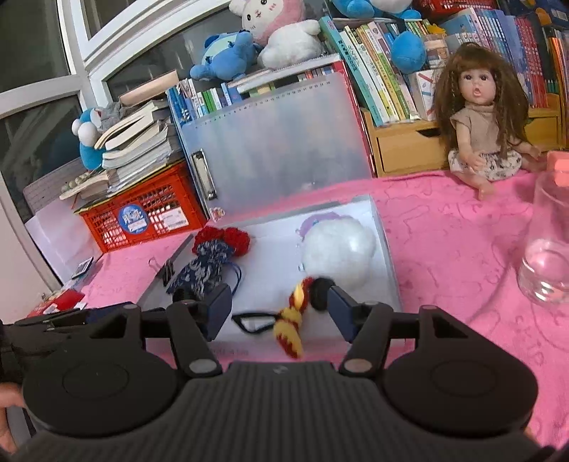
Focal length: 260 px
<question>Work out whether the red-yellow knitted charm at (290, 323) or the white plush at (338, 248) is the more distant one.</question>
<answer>the white plush</answer>
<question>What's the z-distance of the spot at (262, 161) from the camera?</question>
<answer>477mm</answer>
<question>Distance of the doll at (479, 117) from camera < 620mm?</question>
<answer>yes</answer>
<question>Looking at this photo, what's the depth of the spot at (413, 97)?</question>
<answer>440mm</answer>
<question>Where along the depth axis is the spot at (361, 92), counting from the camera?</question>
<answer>445mm</answer>
